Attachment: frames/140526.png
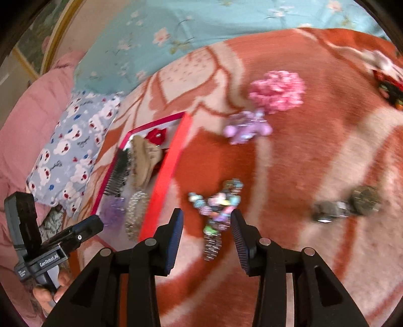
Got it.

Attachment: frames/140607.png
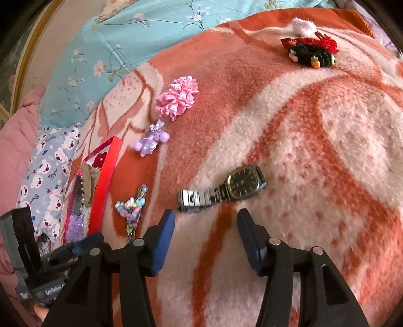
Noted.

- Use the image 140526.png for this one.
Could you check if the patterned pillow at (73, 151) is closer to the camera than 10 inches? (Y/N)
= N
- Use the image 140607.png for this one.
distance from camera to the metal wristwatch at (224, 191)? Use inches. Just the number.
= 5.4
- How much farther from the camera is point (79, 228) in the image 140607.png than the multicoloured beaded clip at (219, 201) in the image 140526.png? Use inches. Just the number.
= 2.5
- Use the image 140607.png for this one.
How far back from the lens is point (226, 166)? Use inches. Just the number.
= 6.0
